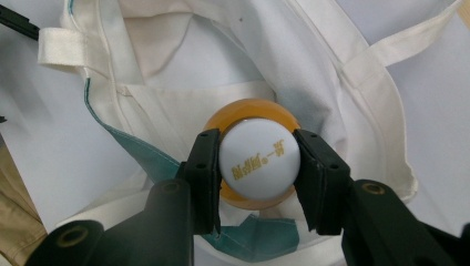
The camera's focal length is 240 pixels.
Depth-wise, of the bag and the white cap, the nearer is the white cap.
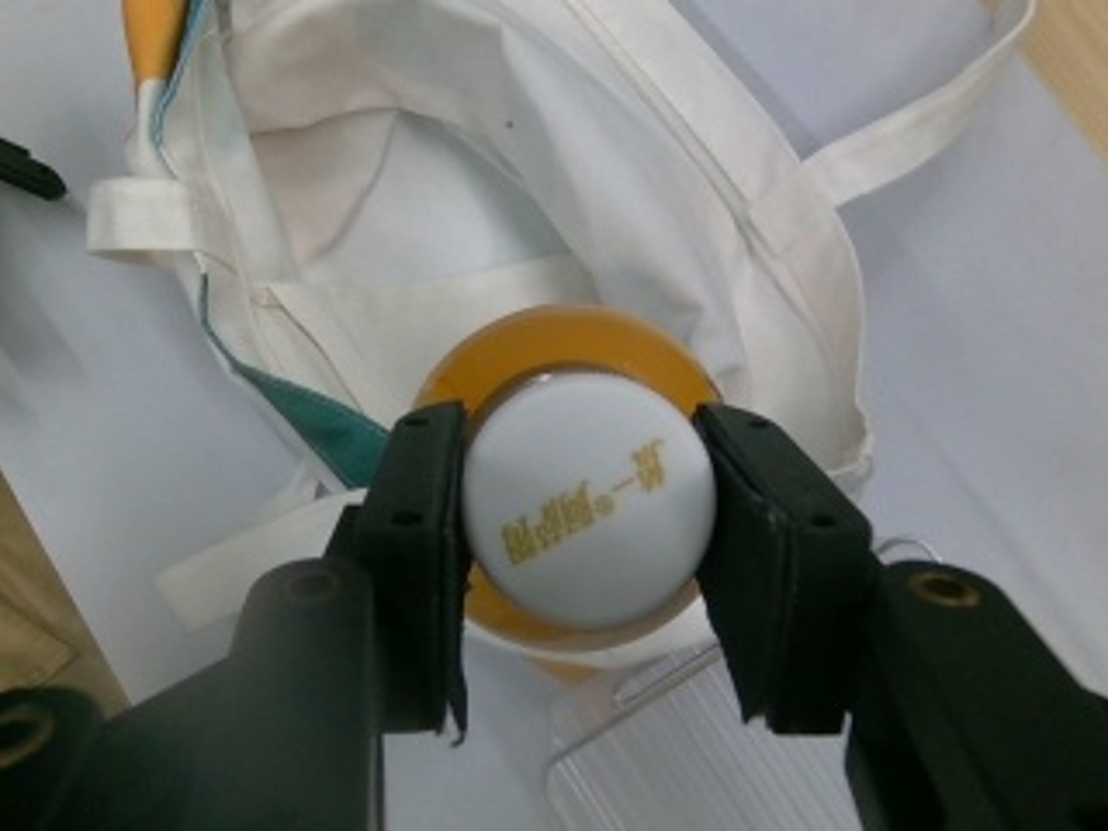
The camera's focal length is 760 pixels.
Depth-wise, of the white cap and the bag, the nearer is the white cap.
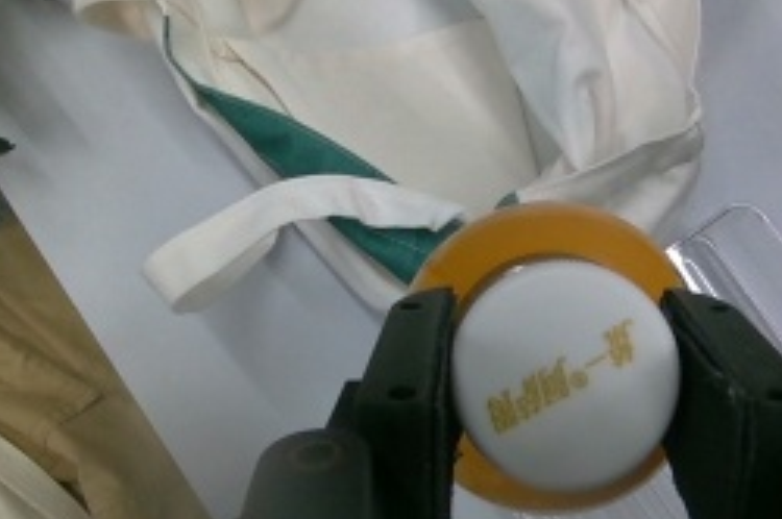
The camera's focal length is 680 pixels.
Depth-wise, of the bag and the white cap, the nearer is the white cap.
